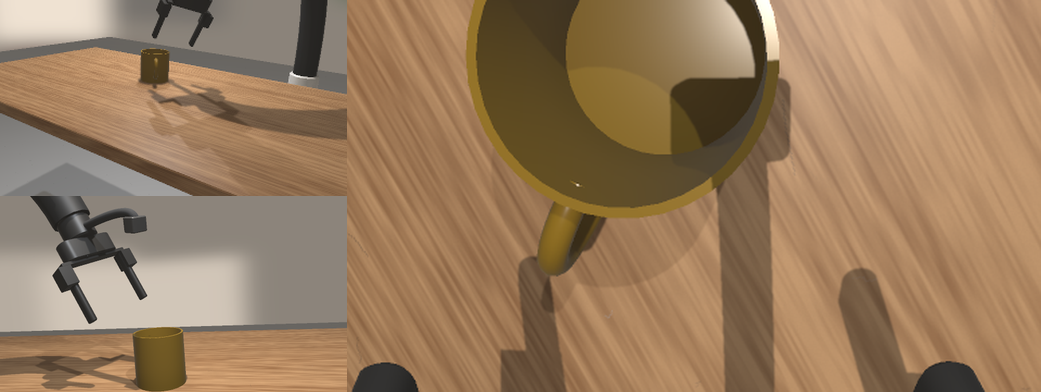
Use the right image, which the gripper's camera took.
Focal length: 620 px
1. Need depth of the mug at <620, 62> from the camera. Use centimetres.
That's 23.9 cm.
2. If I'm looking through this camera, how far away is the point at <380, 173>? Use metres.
Close to 0.266 m.
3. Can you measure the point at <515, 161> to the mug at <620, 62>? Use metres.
Looks like 0.085 m.
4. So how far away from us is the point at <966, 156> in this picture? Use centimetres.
Approximately 23.9 cm.
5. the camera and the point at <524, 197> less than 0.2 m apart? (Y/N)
N
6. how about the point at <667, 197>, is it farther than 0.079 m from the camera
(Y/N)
Y
